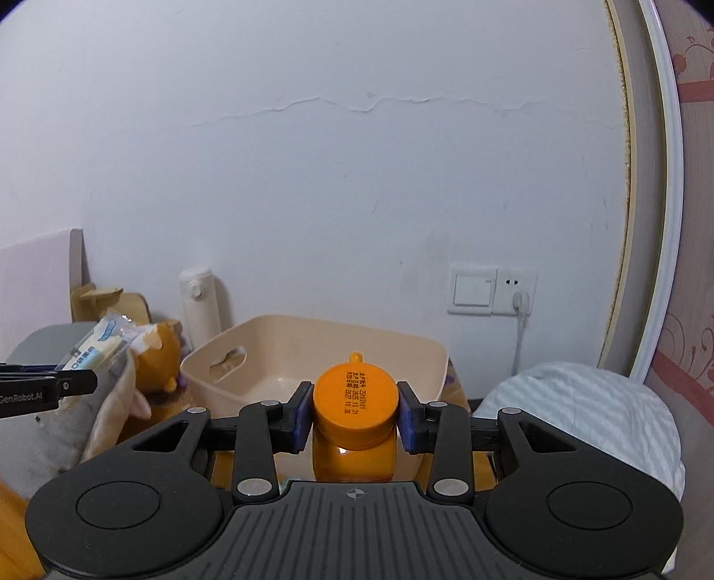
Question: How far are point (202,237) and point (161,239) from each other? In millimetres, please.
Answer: 97mm

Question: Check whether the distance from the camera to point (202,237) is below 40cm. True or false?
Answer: false

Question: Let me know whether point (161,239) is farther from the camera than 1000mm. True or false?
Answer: false

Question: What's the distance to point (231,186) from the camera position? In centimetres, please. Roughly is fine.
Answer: 53cm

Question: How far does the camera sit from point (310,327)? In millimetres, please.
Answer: 497mm

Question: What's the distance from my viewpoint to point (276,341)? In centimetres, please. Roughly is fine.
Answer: 52cm

